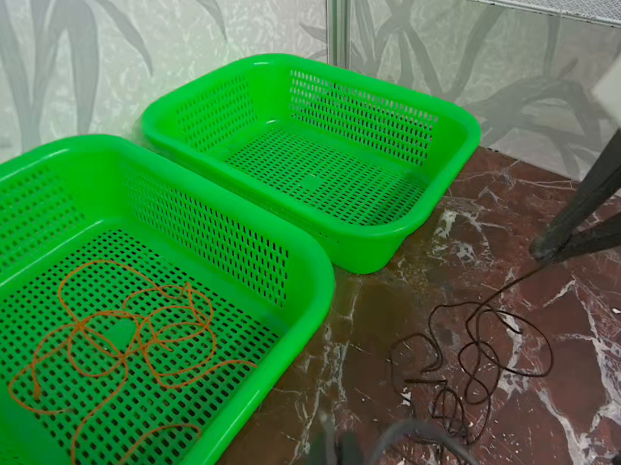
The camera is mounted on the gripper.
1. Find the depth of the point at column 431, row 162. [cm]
50.7 cm
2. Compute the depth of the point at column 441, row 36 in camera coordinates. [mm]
614 mm
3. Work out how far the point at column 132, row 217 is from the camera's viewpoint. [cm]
48.4 cm
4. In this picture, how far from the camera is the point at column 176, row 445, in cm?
30.7 cm
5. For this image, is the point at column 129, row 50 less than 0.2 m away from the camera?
no
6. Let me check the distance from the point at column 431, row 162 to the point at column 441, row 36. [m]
0.242 m
